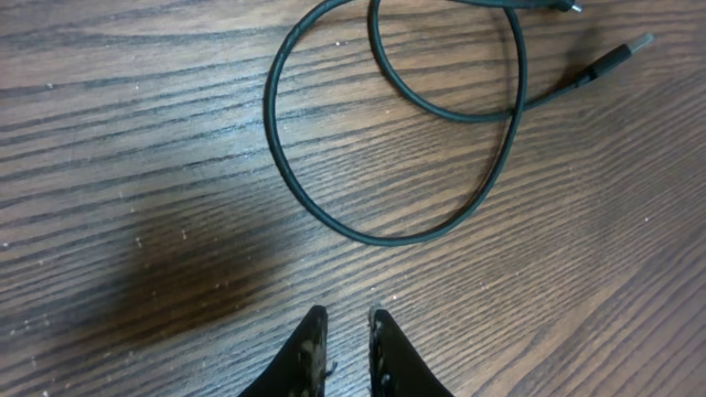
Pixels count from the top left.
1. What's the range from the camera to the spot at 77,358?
103 mm
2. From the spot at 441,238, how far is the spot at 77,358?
129 mm
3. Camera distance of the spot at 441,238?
148 mm
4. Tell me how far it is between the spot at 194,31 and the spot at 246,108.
29 mm
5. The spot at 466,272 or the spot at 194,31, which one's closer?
the spot at 194,31
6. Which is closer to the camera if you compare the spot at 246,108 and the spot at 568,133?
the spot at 246,108
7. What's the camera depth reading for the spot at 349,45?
135 mm
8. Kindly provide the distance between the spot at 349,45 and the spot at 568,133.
118 mm
